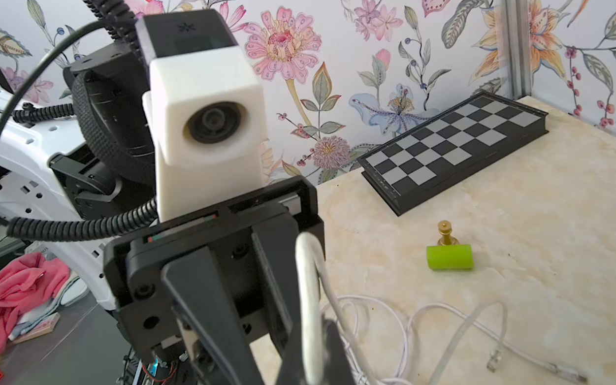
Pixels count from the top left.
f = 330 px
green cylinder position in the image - column 449, row 256
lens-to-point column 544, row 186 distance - 507 mm
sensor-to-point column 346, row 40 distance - 644 mm
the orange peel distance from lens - No orange peel in this image
